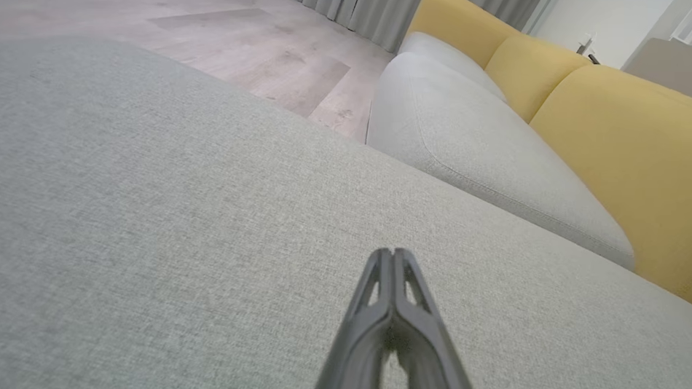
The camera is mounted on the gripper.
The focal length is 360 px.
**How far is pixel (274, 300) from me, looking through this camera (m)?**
about 0.179 meters

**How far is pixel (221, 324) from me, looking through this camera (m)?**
about 0.160 meters

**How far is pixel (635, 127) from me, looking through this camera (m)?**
about 0.914 meters

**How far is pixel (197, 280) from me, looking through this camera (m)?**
about 0.174 meters

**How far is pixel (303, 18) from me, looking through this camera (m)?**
about 2.866 meters

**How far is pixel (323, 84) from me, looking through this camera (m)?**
about 1.798 meters

